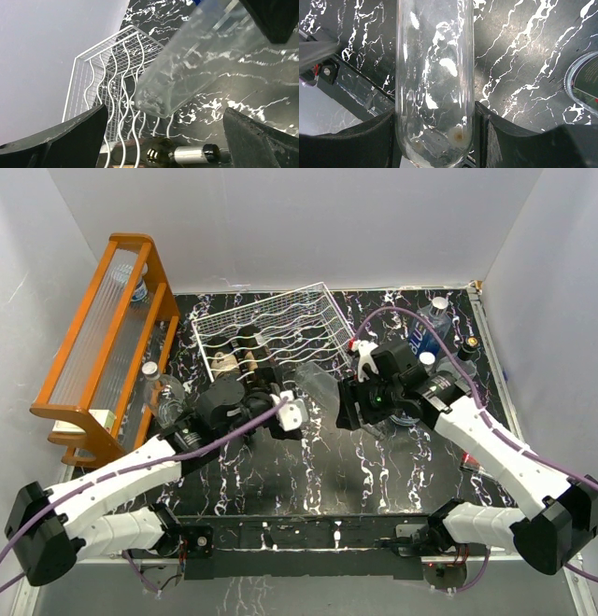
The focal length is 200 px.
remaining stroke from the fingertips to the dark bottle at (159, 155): 0.044 meters
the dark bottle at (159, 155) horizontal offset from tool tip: left 0.010 meters
